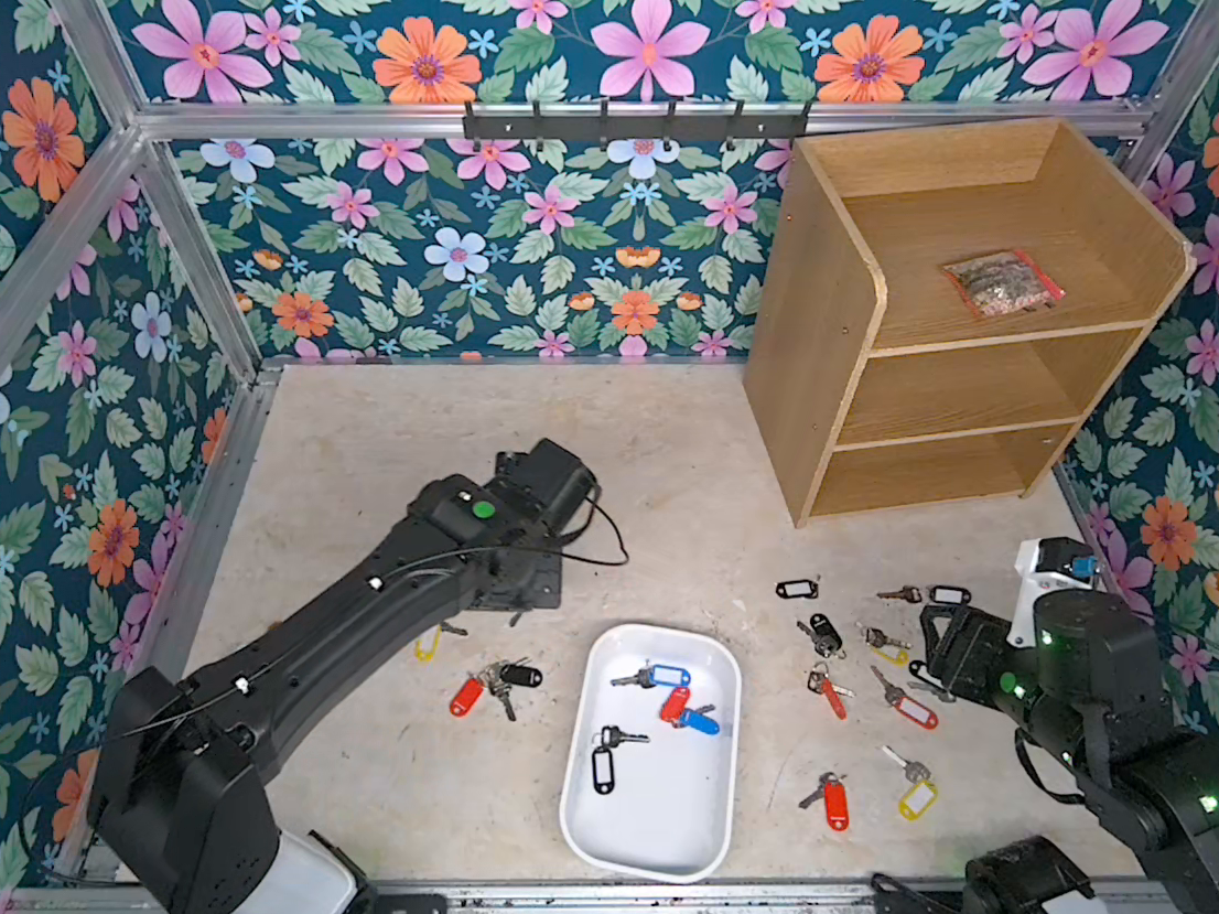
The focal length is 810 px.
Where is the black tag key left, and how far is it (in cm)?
(500, 678), 90.9 cm
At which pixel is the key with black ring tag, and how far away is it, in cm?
(826, 641), 93.8 cm
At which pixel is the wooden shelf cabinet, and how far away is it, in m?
(866, 369), 0.814 m
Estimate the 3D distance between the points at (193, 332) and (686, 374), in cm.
70.9
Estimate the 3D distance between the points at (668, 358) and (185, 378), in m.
0.699
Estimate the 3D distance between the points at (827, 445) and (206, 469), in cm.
86.1
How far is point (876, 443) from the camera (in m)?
0.917
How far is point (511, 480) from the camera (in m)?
0.639
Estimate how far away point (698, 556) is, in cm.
101.9
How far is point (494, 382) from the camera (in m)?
1.214
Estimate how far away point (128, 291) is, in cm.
97.9
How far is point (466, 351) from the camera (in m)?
1.263
